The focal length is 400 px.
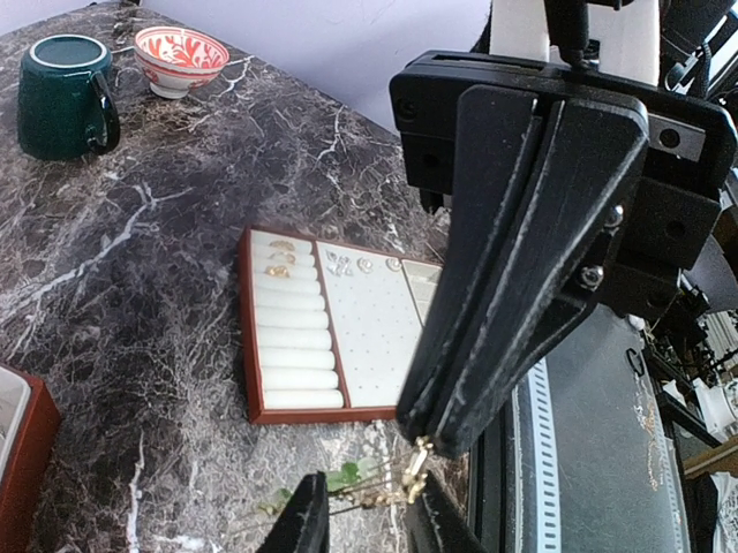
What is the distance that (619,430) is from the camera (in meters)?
0.452

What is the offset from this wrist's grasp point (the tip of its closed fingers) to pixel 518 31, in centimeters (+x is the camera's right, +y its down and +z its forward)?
(4.4, -12.6, 0.1)

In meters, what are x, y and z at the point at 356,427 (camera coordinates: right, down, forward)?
(-0.002, 0.108, 0.272)

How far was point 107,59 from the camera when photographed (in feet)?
0.807

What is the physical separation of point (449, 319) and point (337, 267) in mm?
258

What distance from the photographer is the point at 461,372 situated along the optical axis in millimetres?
66

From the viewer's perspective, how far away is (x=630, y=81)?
8.1cm

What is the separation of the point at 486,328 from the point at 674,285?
3.03 inches

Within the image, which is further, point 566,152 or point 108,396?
point 108,396

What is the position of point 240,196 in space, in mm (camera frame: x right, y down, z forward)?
(-111, -77, 354)

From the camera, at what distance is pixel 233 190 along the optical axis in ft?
1.162

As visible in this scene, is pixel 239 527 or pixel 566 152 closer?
pixel 566 152

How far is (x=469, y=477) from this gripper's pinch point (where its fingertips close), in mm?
244

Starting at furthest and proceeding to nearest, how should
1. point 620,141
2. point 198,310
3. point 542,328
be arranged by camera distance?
point 198,310 > point 542,328 > point 620,141

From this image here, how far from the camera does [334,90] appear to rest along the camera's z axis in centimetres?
65.8

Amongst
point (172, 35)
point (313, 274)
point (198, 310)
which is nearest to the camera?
point (198, 310)

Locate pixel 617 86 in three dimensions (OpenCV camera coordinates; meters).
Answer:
(0.070, -0.052, 0.083)

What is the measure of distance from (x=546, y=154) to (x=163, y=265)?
0.270 meters

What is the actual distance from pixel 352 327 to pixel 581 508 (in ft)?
1.046

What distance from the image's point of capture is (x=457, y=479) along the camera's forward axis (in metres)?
0.283

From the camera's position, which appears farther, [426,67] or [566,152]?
[426,67]

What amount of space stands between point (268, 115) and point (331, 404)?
37.6 cm

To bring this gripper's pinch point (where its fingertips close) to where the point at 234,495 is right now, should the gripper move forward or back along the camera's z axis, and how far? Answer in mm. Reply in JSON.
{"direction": "forward", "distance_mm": 109}

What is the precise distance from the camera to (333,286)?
1.028 ft

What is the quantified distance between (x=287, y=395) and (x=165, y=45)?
0.434 m

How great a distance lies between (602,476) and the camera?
373 mm

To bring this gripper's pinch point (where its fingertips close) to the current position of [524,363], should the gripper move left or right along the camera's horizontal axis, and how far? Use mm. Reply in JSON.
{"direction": "right", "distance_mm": 35}
